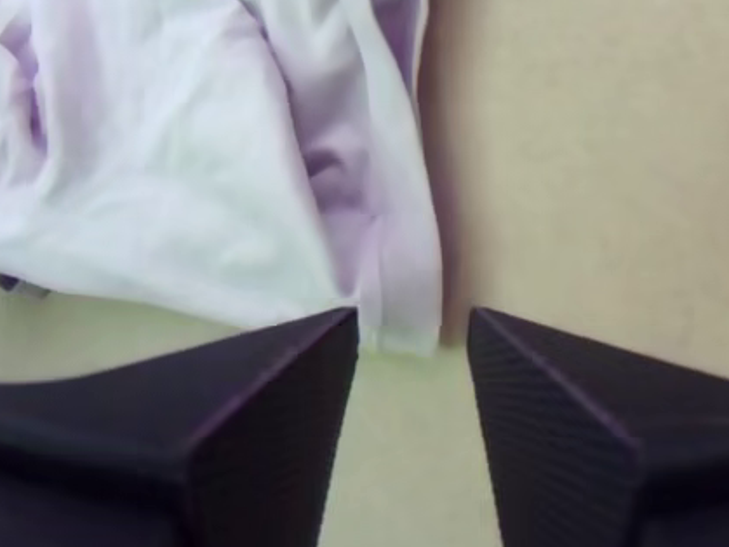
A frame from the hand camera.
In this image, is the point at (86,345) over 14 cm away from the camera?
Yes.
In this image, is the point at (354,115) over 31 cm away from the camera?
No.
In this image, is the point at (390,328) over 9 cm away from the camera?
Yes.
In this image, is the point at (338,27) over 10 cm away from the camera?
Yes.
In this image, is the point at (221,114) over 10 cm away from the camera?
Yes.
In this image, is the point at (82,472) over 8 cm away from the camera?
No.
